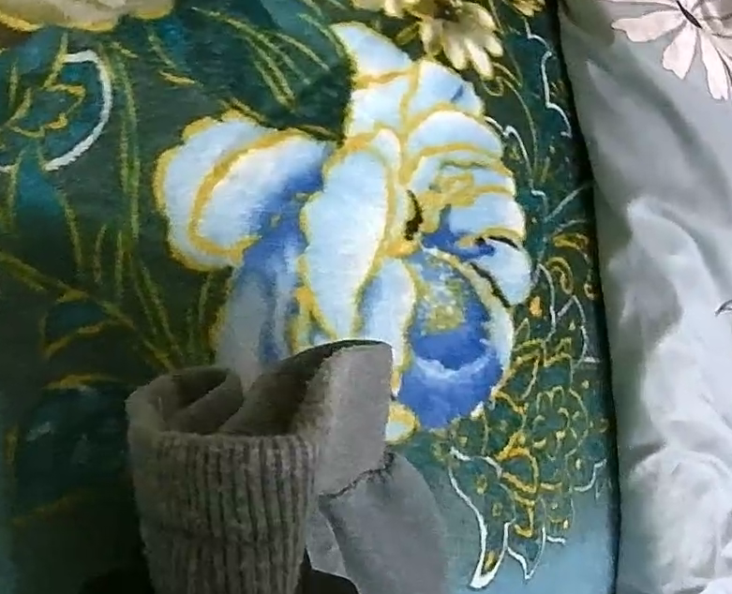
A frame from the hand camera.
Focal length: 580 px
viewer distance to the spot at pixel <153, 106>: 17.7 cm
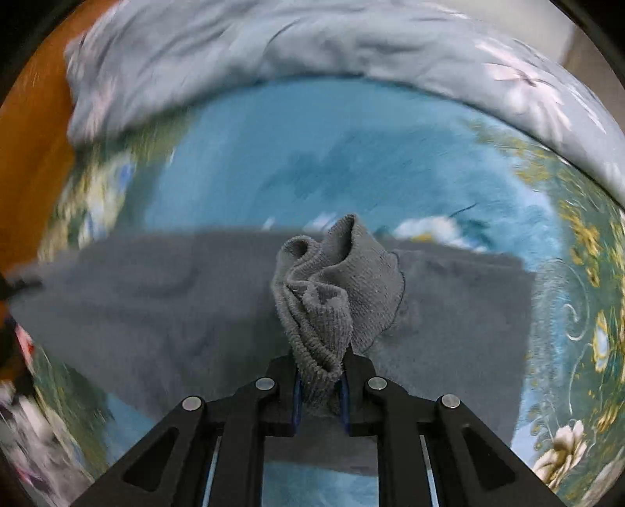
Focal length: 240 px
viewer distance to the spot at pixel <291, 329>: 8.7 cm
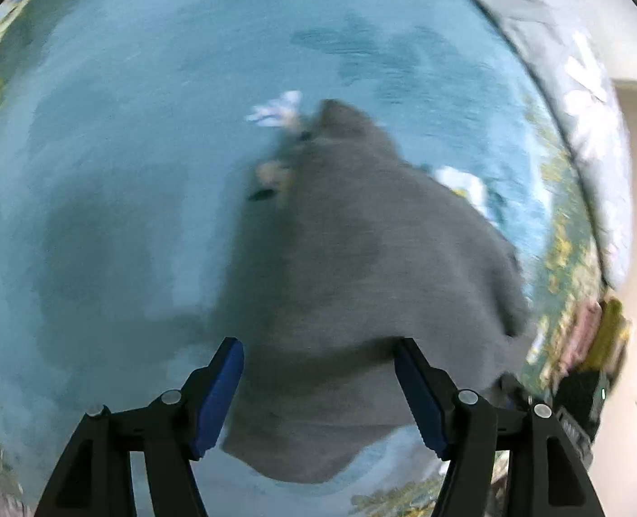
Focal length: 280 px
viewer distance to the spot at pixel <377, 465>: 23.0 cm
